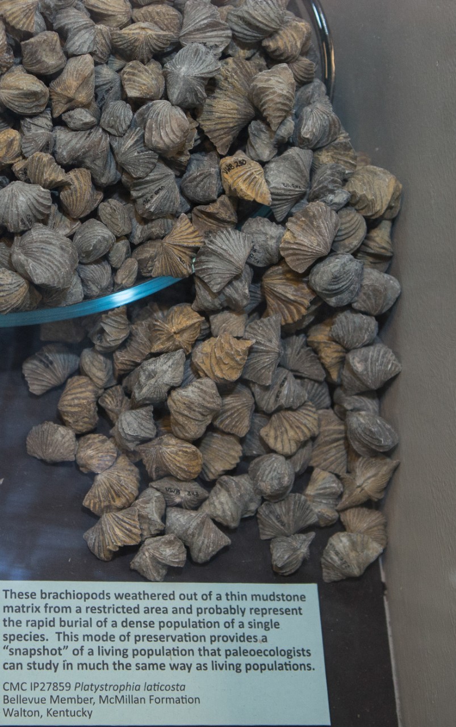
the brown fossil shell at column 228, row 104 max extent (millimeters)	40
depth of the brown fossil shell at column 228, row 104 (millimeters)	419
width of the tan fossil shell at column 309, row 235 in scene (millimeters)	30
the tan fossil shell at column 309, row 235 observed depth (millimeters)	417
